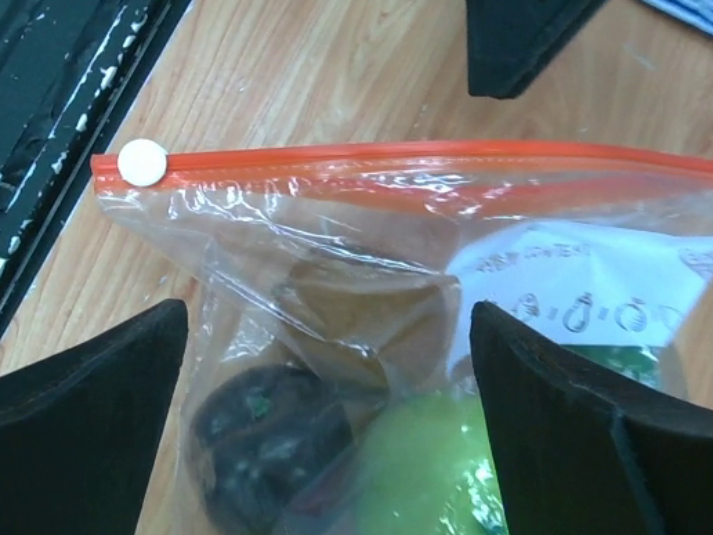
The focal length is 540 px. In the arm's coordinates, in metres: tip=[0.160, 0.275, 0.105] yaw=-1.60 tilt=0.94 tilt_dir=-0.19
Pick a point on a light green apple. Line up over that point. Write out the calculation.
Light green apple: pixel (431, 524)
Going straight down, the gripper lands at: (298, 304)
Error right in the picture ≈ 0.041 m
Error up in the picture ≈ -0.073 m
Picture right, in the arm's axes = (cos(yaw), sin(yaw)) = (cos(-1.60), sin(-1.60)) = (-0.029, -1.000)
Picture up, in the arm's axes = (-sin(yaw), cos(yaw)) = (1.000, -0.029)
Move = error right × picture right + error up × picture up = 0.041 × (-0.029, -1.000) + (-0.073) × (1.000, -0.029) = (-0.074, -0.039) m
Target = tip + move = (0.160, 0.275) + (-0.074, -0.039) = (0.086, 0.236) m
Length of the move = √((-0.074)² + (-0.039)²) = 0.084 m
Lined up already (within 0.02 m)? 0.084 ≥ 0.02, so no
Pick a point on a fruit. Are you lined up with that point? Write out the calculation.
Fruit: pixel (268, 434)
Going straight down, the gripper lands at: (298, 304)
Error right in the picture ≈ -0.013 m
Error up in the picture ≈ -0.043 m
Picture right, in the arm's axes = (cos(yaw), sin(yaw)) = (cos(-1.60), sin(-1.60)) = (-0.029, -1.000)
Picture up, in the arm's axes = (-sin(yaw), cos(yaw)) = (1.000, -0.029)
Move = error right × picture right + error up × picture up = -0.013 × (-0.029, -1.000) + (-0.043) × (1.000, -0.029) = (-0.043, 0.014) m
Target = tip + move = (0.160, 0.275) + (-0.043, 0.014) = (0.117, 0.289) m
Length of the move = √((-0.043)² + 0.014²) = 0.045 m
Lined up (within 0.02 m)? 0.045 ≥ 0.02, so no
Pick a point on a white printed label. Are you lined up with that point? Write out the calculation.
White printed label: pixel (585, 284)
Going straight down, the gripper lands at: (298, 304)
Error right in the picture ≈ 0.089 m
Error up in the picture ≈ 0.009 m
Picture right, in the arm's axes = (cos(yaw), sin(yaw)) = (cos(-1.60), sin(-1.60)) = (-0.029, -1.000)
Picture up, in the arm's axes = (-sin(yaw), cos(yaw)) = (1.000, -0.029)
Move = error right × picture right + error up × picture up = 0.089 × (-0.029, -1.000) + 0.009 × (1.000, -0.029) = (0.006, -0.089) m
Target = tip + move = (0.160, 0.275) + (0.006, -0.089) = (0.166, 0.186) m
Length of the move = √(0.006² + (-0.089)²) = 0.089 m
Lined up (within 0.02 m)? 0.089 ≥ 0.02, so no
